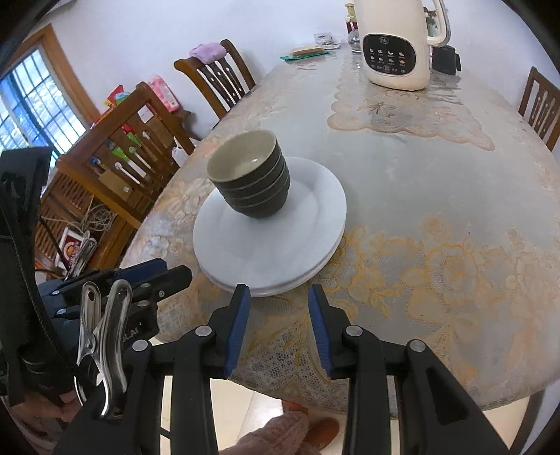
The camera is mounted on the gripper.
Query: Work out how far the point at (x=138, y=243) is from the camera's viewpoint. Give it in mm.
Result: 274 mm
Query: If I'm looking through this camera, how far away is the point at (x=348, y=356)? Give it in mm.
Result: 68 mm
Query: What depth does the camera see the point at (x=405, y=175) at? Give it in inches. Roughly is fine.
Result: 8 in
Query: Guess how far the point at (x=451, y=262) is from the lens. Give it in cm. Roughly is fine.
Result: 14 cm
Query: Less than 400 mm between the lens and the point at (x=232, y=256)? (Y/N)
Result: Y
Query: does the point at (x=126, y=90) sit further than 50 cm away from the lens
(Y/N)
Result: Y
